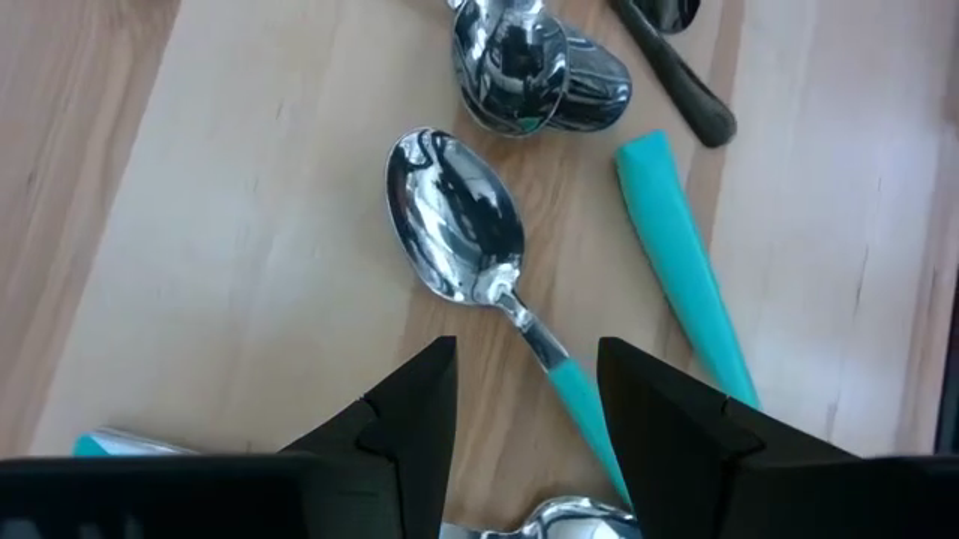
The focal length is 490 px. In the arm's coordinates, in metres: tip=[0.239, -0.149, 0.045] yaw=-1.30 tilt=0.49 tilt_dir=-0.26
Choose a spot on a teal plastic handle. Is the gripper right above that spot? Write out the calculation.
Teal plastic handle: at (582, 403)
Where the gripper would land: (476, 343)
Offset right in the picture ≈ 0.033 m
Offset up in the picture ≈ -0.019 m
Picture right, in the arm's axes = (cos(yaw), sin(yaw)) = (cos(-1.30), sin(-1.30)) = (0.267, -0.964)
Picture up, in the arm's axes = (-sin(yaw), cos(yaw)) = (0.964, 0.267)
Move = offset right × picture right + offset up × picture up = 0.033 × (0.267, -0.964) + (-0.019) × (0.964, 0.267) = (-0.010, -0.037) m
Target = tip + move = (0.239, -0.149) + (-0.010, -0.037) = (0.229, -0.186) m
Length of the move = √((-0.010)² + (-0.037)²) = 0.038 m
Lined up (within 0.02 m)? 0.038 ≥ 0.02, so no
